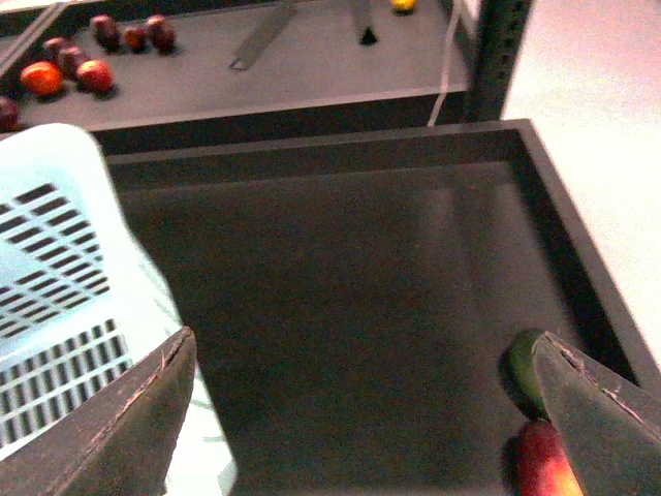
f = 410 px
**wrist cam: the green fruit seen at (522,373) above or below the jaws' center line, how far**
down 28.3 centimeters

**does the tool need to go right to center on the green fruit seen at (522,373)
Write 1 for yes and 0 for no.**
1

**How far does the TCP still need to travel forward to reach the level of the green fruit seen at (522,373)?**
26.0 centimeters

